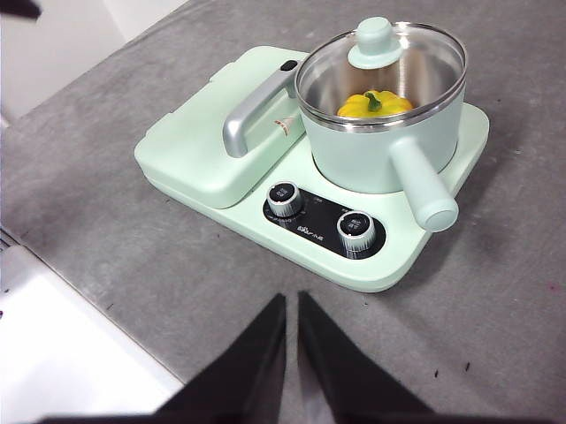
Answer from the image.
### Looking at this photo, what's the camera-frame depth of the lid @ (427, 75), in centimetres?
39.4 centimetres

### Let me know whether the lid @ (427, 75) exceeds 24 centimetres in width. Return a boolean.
false

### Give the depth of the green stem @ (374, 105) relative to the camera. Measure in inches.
15.5 inches

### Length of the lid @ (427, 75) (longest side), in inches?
6.0 inches

